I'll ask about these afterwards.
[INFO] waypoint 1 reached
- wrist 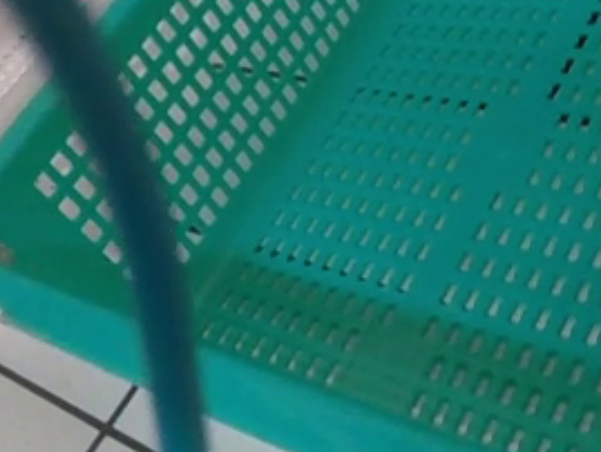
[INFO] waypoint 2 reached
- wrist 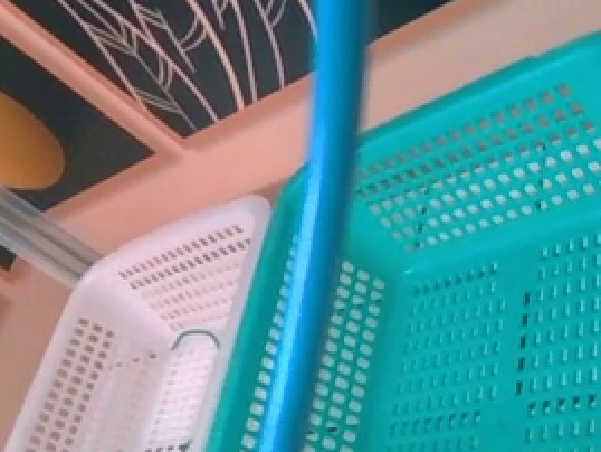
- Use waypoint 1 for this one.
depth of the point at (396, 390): 32 centimetres.
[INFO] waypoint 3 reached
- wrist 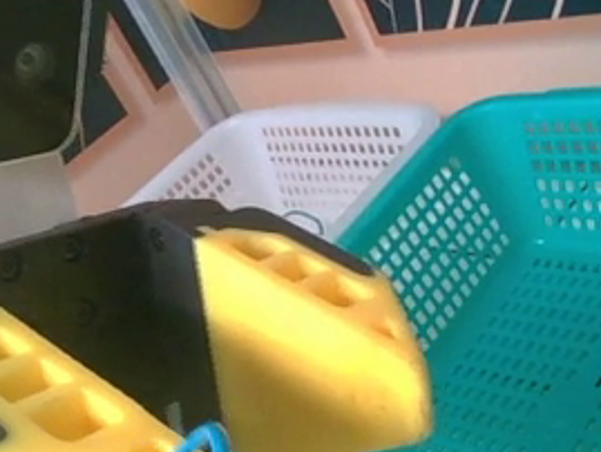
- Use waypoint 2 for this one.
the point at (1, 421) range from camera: 90 centimetres.
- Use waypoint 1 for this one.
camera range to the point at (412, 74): 42 centimetres.
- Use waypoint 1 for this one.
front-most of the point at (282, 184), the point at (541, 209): The point at (541, 209).
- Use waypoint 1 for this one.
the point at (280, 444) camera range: 21 centimetres.
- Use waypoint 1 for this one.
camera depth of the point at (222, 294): 37 centimetres.
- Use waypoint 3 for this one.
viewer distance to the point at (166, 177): 78 centimetres.
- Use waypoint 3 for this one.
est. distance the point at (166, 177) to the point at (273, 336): 62 centimetres.
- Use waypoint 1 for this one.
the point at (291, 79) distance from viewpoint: 42 centimetres.
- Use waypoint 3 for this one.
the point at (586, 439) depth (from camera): 48 centimetres.
